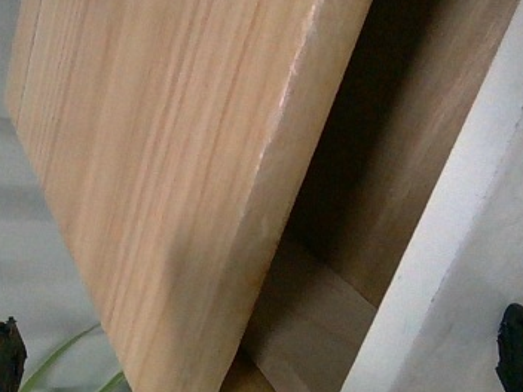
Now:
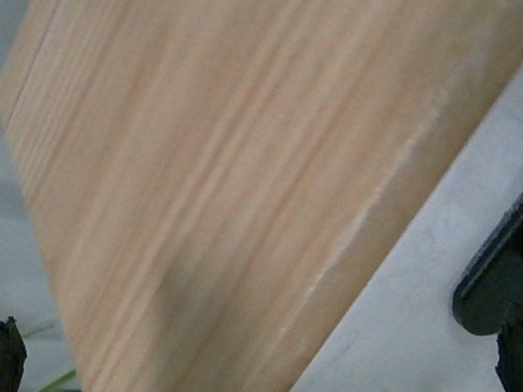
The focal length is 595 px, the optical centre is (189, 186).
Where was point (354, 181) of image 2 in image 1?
[276, 62]
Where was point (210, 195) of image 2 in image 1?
[173, 120]
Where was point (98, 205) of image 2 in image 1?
[94, 165]
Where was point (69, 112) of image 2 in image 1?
[62, 93]
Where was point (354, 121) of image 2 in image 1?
[269, 9]
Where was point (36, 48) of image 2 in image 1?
[30, 47]
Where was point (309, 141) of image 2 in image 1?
[239, 41]
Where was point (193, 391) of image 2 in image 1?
[183, 296]
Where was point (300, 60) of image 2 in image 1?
out of view
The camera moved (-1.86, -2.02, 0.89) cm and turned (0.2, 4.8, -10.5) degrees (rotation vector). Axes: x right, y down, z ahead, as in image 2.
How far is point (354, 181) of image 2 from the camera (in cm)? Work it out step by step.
In image 1: (276, 62)
Lens distortion: small
Corrected for the turn = (276, 62) rotated by (-0.2, -4.8, 10.5) degrees = (246, 79)
Shift in x = 246 - 354 = -108 px
Pixels from centre = 246 - 189 = 57 px
Depth = (focal length × move right - pixels from centre × move ahead) / shift = (595 × (-1.86) - 57 × 0.89) / (-108) = (-1106.7 - 50.73) / (-108) = -1157.43 / (-108) = 10.7 cm
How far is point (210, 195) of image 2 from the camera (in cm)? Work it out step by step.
In image 1: (173, 120)
Lens distortion: small
Corrected for the turn = (173, 120) rotated by (-0.2, -4.8, 10.5) degrees = (135, 115)
Shift in y = 115 - 195 = -80 px
Pixels from centre = 115 - 186 = -71 px
Depth = (focal length × move down - pixels from centre × move ahead) / shift = (595 × (-2.02) - (-71) × 0.89) / (-80) = (-1201.9 - (-63.19)) / (-80) = -1138.71 / (-80) = 14.2 cm
